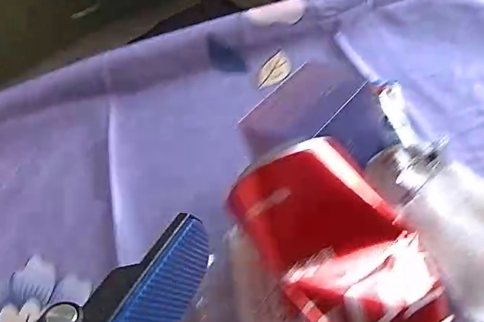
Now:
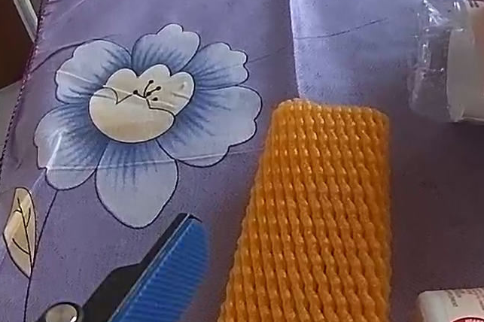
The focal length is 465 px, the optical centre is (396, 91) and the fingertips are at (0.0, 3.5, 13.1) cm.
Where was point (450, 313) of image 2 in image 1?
out of view
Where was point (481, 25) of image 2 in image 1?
[244, 261]
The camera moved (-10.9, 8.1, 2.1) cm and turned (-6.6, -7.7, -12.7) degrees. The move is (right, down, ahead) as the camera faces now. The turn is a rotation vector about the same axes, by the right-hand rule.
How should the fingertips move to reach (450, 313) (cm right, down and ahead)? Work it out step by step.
Same point in image 1: out of view, so can't triangulate
Depth ≈ 14.6 cm
Right of the camera ≈ 1.8 cm
Down from the camera ≈ 7.6 cm
Offset = (right, down, depth) - fingertips = (1.8, 7.6, 14.6) - (0.0, 3.5, 13.1) = (1.8, 4.1, 1.5) cm
Between the fingers? no
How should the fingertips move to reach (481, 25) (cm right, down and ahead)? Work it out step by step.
Same point in image 1: (244, 261)
Lens distortion: too large to triangulate
Depth ≈ 22.5 cm
Right of the camera = (x - centre x) * depth / focal length = (481 - 396) * 22.5 / 465 = 4.1 cm
Down from the camera = (y - centre y) * depth / focal length = (25 - 91) * 22.5 / 465 = -3.2 cm
Offset = (right, down, depth) - fingertips = (4.1, -3.2, 22.5) - (0.0, 3.5, 13.1) = (4.1, -6.7, 9.4) cm
Between the fingers? no
